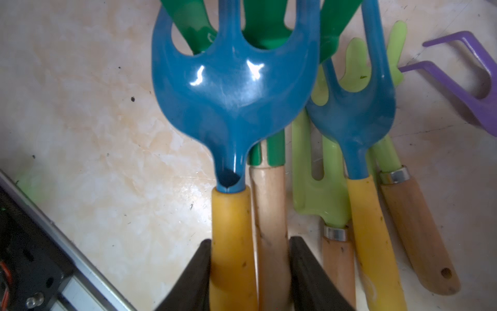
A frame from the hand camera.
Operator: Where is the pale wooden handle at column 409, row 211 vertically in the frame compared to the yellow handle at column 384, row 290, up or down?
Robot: up
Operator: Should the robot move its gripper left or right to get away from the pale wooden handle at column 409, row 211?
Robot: left
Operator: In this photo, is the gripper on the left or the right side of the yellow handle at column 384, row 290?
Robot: left
